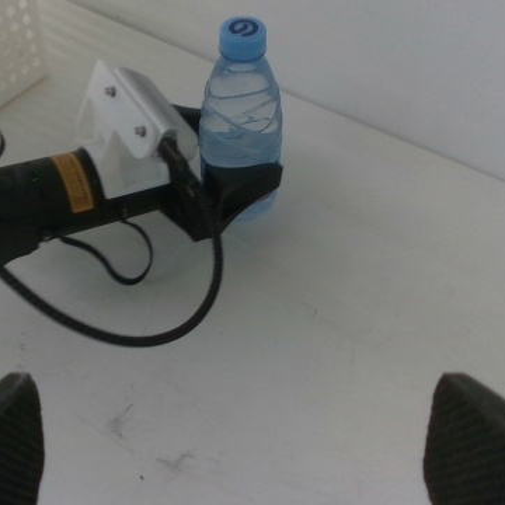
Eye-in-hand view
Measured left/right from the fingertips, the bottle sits 19 millimeters to the right.
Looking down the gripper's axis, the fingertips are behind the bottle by 352 millimeters.
